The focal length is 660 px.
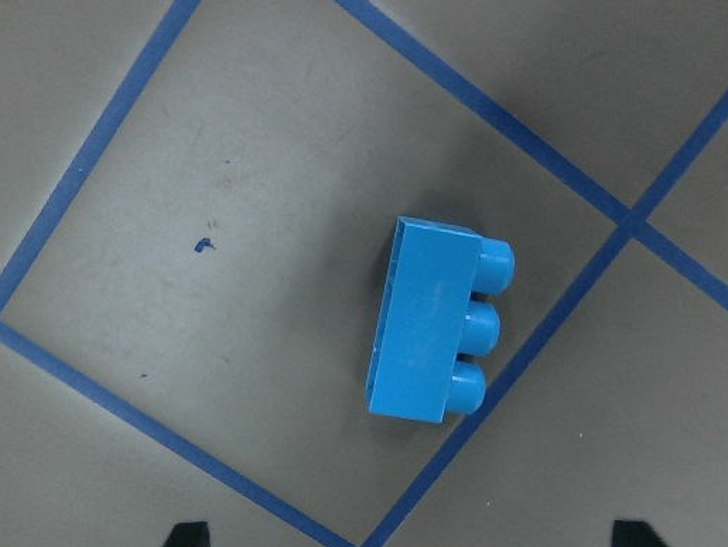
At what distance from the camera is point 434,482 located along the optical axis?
1.197 feet

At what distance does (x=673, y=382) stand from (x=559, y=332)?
0.237 ft

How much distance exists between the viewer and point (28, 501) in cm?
35.6

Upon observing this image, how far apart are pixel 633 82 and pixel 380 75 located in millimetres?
125

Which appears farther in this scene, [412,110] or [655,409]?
[655,409]

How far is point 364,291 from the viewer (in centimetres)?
34.1

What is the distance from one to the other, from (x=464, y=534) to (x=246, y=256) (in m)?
0.201

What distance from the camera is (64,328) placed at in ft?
1.108

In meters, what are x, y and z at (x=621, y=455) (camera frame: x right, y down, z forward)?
(0.145, 0.103, 0.367)

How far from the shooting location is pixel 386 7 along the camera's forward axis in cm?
31.4

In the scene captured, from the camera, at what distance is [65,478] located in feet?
1.162

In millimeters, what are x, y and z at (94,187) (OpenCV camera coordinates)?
(-133, -42, 324)

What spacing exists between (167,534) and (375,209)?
21.6 centimetres

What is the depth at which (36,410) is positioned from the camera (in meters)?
0.346

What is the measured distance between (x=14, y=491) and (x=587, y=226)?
339 millimetres

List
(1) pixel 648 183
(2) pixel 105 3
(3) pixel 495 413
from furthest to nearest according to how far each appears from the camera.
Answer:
(3) pixel 495 413
(1) pixel 648 183
(2) pixel 105 3

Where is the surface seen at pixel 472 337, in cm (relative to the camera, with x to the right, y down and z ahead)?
(5.3, 3.1, 32.1)

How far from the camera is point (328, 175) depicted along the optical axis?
0.328 metres

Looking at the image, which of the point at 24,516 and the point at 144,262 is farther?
the point at 24,516

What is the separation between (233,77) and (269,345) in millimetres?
135

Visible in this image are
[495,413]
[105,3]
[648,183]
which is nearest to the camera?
[105,3]

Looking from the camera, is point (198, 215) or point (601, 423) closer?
point (198, 215)

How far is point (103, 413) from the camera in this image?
0.348 meters
